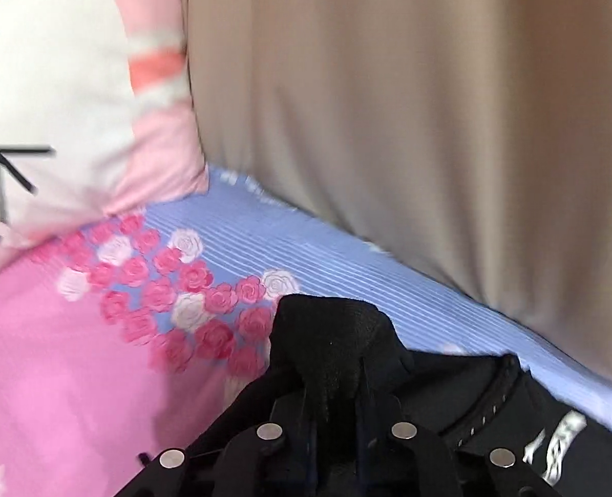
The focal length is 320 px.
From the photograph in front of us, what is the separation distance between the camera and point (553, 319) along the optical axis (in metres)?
0.277

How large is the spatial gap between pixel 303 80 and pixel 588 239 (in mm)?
272

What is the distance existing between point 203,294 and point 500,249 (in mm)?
280

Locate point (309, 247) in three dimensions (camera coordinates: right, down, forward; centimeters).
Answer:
(0.4, -0.1, 34.0)

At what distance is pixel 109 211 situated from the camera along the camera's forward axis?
30.6cm

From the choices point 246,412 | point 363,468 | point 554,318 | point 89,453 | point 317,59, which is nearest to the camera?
point 363,468

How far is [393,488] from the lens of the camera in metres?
0.056

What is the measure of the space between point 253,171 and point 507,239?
28.8cm

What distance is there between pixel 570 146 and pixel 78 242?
43.0 cm

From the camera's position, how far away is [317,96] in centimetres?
25.5

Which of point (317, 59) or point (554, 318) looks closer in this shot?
point (317, 59)

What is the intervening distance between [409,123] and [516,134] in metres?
0.083

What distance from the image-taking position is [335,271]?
325mm

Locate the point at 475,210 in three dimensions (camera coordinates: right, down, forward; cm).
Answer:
(14.8, -3.8, 25.2)

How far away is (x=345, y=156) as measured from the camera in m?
0.292

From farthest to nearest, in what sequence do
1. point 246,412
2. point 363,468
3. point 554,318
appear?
point 554,318, point 246,412, point 363,468

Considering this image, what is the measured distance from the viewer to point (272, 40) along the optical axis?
0.229 m

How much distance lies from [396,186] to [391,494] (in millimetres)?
264

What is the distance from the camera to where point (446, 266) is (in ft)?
1.071

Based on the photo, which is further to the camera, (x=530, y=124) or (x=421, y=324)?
(x=421, y=324)

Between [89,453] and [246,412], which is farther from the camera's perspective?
[89,453]

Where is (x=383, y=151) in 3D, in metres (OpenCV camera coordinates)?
(0.065, -0.086, 0.264)

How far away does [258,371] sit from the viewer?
23.4cm
